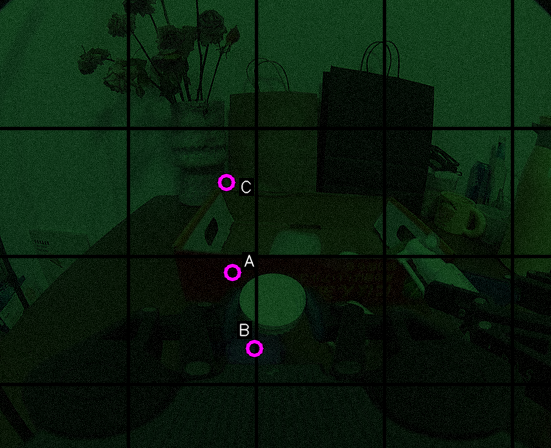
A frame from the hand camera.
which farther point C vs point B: Point C
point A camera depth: 0.265 m
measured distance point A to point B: 0.086 m
